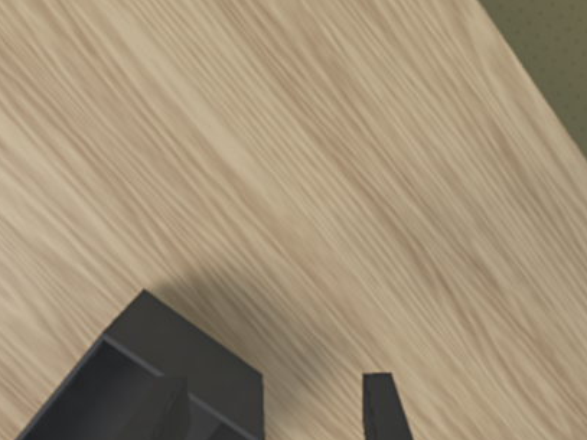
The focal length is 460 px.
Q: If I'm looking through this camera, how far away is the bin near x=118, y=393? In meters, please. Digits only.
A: 0.28
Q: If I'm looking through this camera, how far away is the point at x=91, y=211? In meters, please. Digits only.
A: 0.27
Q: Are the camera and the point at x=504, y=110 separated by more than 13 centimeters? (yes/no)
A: yes
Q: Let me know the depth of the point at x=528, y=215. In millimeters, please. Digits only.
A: 289
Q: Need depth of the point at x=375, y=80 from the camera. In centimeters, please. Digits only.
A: 27
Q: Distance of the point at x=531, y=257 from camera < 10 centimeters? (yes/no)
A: no
